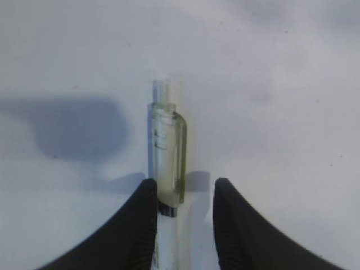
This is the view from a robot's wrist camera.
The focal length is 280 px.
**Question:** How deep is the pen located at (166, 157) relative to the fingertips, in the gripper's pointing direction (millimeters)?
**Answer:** Looks like 7mm.

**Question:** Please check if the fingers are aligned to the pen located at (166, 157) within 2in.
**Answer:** Yes.

